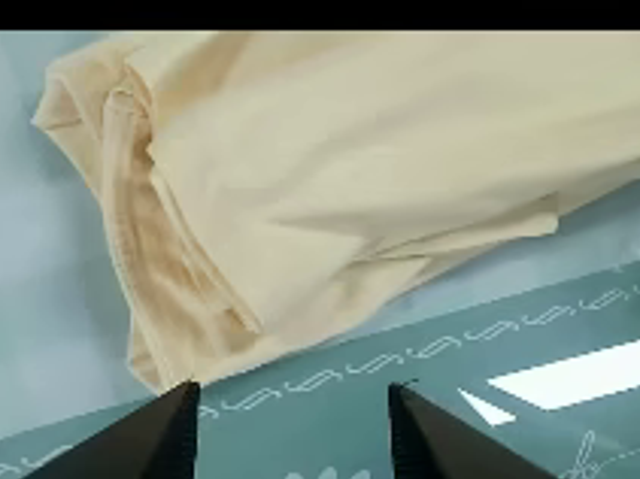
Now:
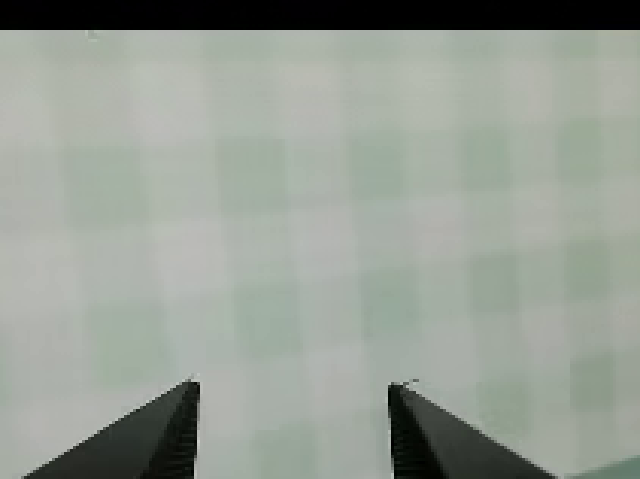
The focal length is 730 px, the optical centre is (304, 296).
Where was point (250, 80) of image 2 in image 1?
out of view
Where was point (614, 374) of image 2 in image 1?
out of view
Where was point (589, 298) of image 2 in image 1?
out of view
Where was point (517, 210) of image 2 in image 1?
out of view
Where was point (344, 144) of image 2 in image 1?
out of view
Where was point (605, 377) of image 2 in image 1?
out of view
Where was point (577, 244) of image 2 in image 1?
out of view
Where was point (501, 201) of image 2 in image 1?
out of view
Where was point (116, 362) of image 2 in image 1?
[76, 155]
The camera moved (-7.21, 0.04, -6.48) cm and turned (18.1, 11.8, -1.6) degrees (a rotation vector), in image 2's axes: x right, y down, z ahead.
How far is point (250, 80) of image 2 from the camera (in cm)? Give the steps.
Same point in image 1: out of view, so can't triangulate
Depth by eye ≈ 38.4 cm
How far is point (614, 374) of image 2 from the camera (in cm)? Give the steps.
Same point in image 1: out of view, so can't triangulate
Depth by eye ≈ 51.1 cm
